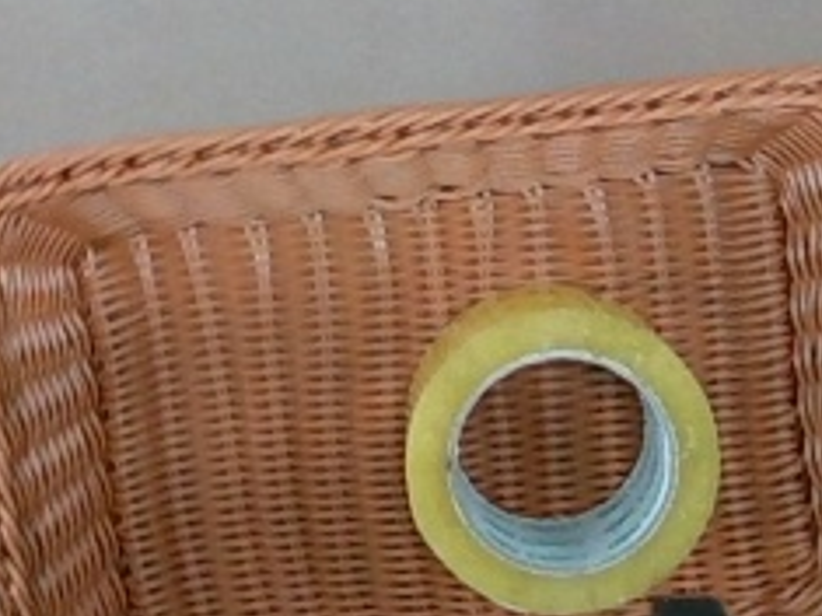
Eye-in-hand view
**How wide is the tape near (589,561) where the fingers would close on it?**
About 0.11 m.

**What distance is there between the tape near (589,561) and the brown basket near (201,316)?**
Around 0.17 m, point to point.

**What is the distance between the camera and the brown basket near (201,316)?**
About 0.53 m from the camera.

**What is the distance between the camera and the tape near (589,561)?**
The tape near (589,561) sits about 0.48 m away.

